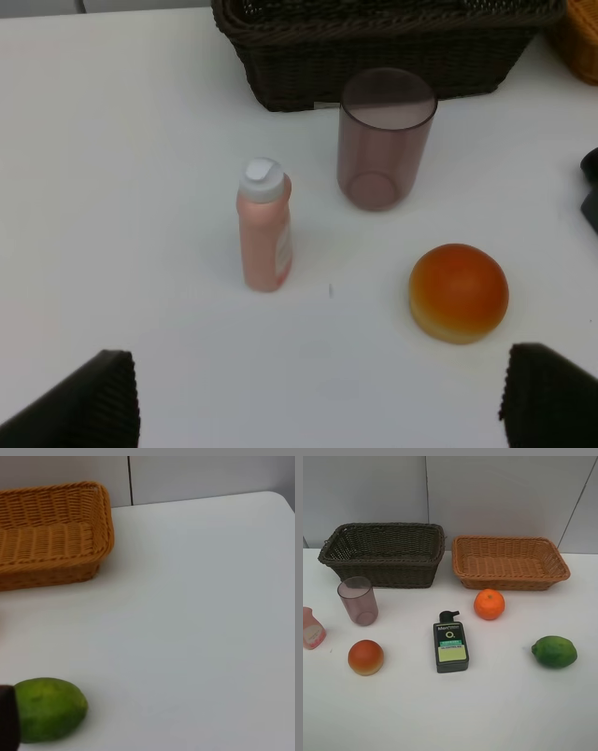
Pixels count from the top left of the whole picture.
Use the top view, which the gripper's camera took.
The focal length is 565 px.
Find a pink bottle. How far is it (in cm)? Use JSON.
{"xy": [265, 228], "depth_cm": 35.3}
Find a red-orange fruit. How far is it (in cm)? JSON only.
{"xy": [459, 292], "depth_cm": 36.9}
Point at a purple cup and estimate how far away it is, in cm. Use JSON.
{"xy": [384, 141], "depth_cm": 38.7}
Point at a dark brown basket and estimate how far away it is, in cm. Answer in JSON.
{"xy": [373, 56], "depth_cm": 48.4}
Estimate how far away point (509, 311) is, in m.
0.414
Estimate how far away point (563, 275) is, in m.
0.434
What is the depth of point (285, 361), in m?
0.387
